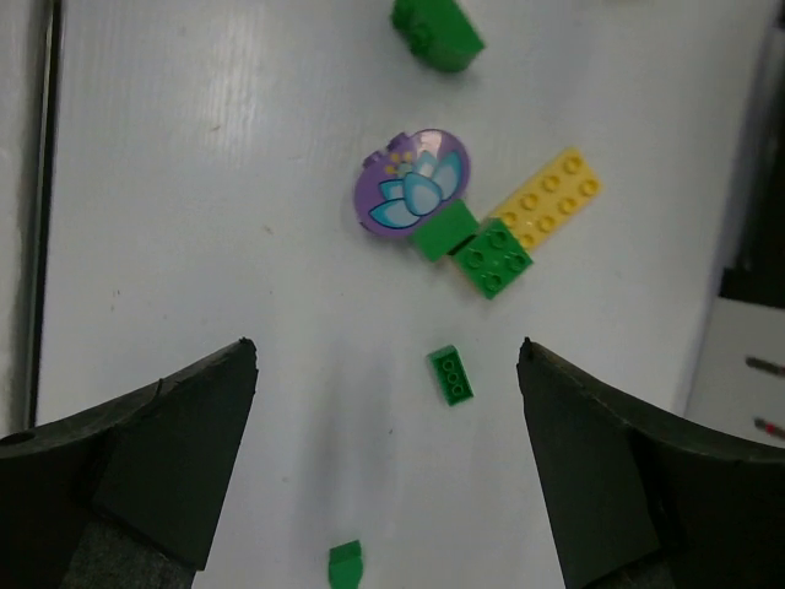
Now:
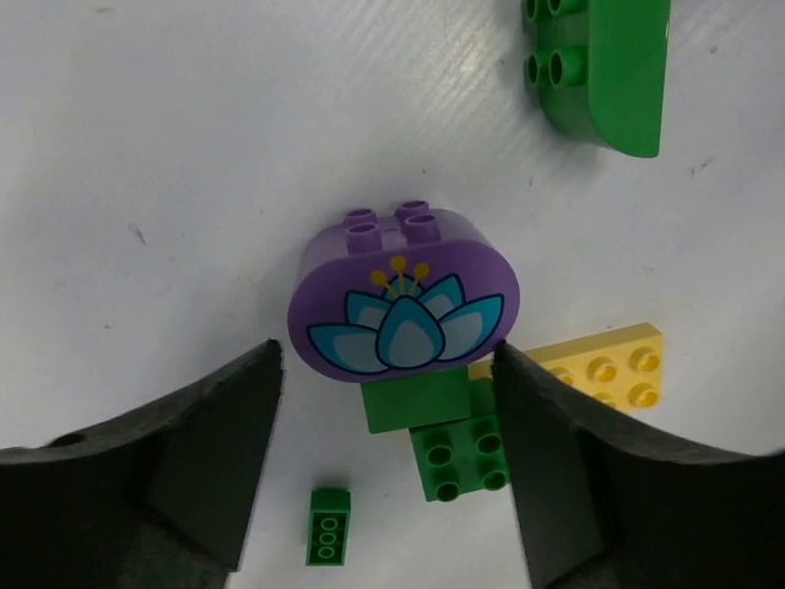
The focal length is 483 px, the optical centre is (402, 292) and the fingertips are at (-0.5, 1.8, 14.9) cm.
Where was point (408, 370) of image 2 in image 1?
[430, 214]
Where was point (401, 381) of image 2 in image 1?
[430, 222]
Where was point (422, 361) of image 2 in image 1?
[435, 205]
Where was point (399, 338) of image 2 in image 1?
[416, 197]
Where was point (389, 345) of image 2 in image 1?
[413, 203]
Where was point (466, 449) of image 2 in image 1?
[490, 251]
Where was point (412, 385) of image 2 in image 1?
[437, 223]
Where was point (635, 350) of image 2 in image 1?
[562, 161]
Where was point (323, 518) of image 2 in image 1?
[442, 362]
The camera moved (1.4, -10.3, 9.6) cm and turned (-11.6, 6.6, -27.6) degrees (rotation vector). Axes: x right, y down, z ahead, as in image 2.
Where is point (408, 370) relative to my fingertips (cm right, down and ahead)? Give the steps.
Same point in image 1: (430, 214)
Lens distortion: small
Corrected for the turn = (430, 214) rotated by (11.6, -6.6, 27.6) degrees = (435, 123)
Parallax in y = 123 - 370 = -247 px
Pixels from centre = 123 - 292 = -169 px
Depth = (focal length × move down - pixels from centre × move ahead) / parallax = (483 × (-10.3) - (-169) × 9.6) / (-247) = (-4974.9 - (-1622.4)) / (-247) = -3352.5 / (-247) = 13.6 cm
Right of the camera = (x - centre x) × depth / focal length = (408 - 402) × 13.6 / 483 = 0.2 cm
Down from the camera = (y - centre y) × depth / focal length = (370 - 292) × 13.6 / 483 = 2.2 cm
From the fingertips = (right, down, depth) - fingertips = (0.2, 2.2, 13.6) - (-0.5, 1.8, 14.9) = (0.7, 0.4, -1.3) cm
Would closing now pinch that exact spot? yes
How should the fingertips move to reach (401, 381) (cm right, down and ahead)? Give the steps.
Same point in image 1: (430, 222)
Lens distortion: small
Corrected for the turn = (430, 222) rotated by (11.6, -6.6, 27.6) degrees = (431, 131)
Parallax in y = 131 - 381 = -250 px
Pixels from centre = 131 - 292 = -161 px
Depth = (focal length × move down - pixels from centre × move ahead) / parallax = (483 × (-10.3) - (-161) × 9.6) / (-250) = (-4974.9 - (-1545.6)) / (-250) = -3429.3 / (-250) = 13.7 cm
Right of the camera = (x - centre x) × depth / focal length = (401 - 402) × 13.7 / 483 = 0.0 cm
Down from the camera = (y - centre y) × depth / focal length = (381 - 292) × 13.7 / 483 = 2.5 cm
From the fingertips = (right, down, depth) - fingertips = (0.0, 2.5, 13.7) - (-0.5, 1.8, 14.9) = (0.5, 0.7, -1.2) cm
Would closing now pinch that exact spot? yes
